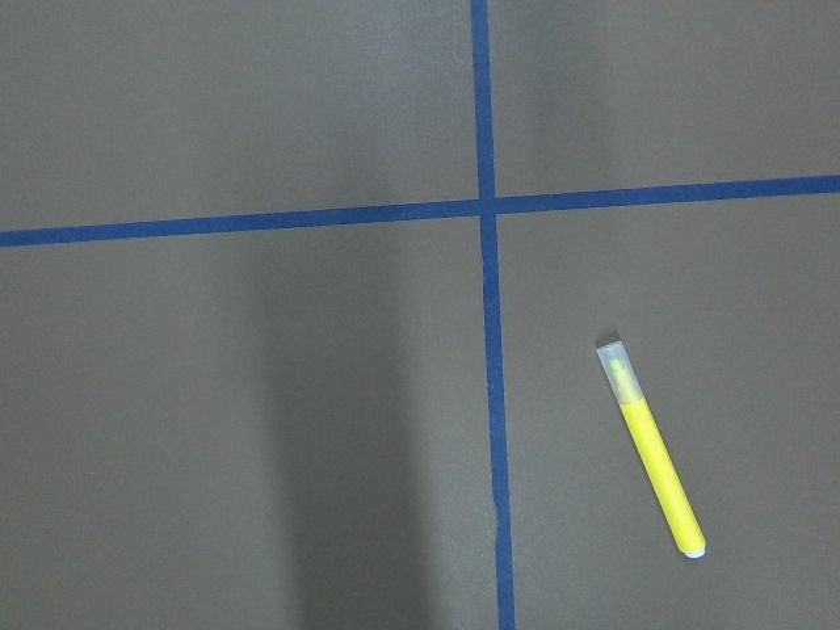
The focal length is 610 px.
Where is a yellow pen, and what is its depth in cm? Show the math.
Position in the image: (654, 449)
Endpoints: (607, 342), (697, 558)
Size in the image = √((697 − 607)² + (558 − 342)²) = 234 px
True size ≈ 13.8 cm
Depth = focal length × true size ÷ size in the image = 610 × 13.8 ÷ 234 = 36.0 cm
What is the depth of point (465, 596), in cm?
37.9
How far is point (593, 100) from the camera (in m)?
0.362
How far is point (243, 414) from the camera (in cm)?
38.8
